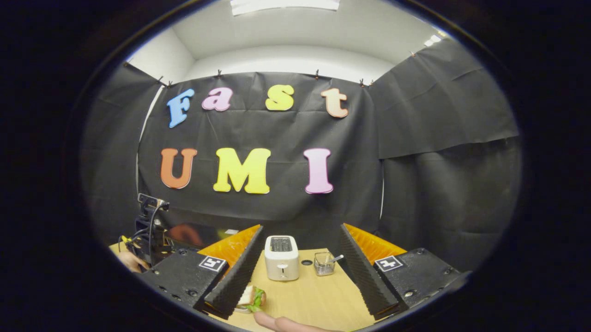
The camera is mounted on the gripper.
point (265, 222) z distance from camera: 82.5 cm
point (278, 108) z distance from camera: 93.8 cm
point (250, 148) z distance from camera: 89.8 cm
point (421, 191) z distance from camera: 54.3 cm
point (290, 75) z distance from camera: 97.8 cm
